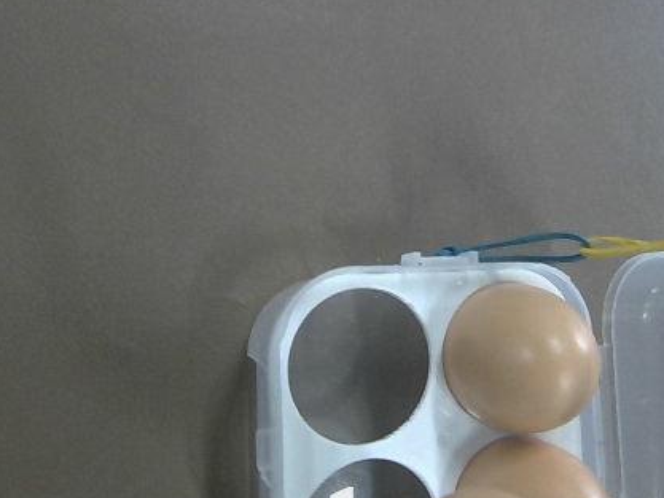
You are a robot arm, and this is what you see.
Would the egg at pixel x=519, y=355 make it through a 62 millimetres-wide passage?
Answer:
Yes.
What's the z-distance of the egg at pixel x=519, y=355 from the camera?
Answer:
20.4 centimetres.
